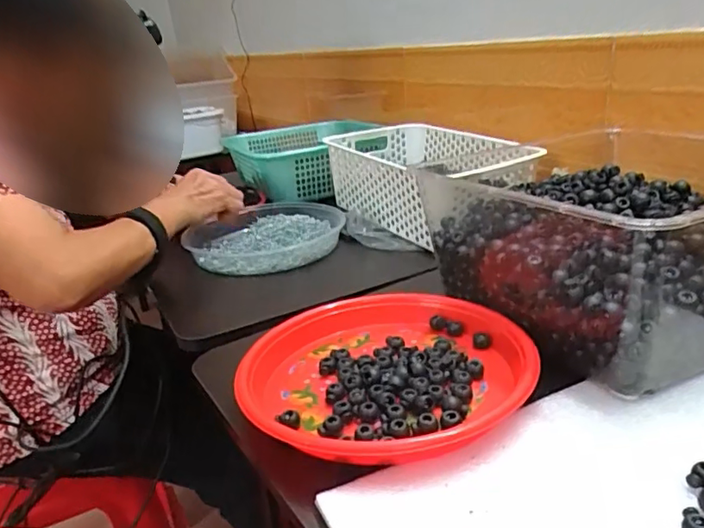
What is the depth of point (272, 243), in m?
0.800
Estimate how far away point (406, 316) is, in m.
0.448
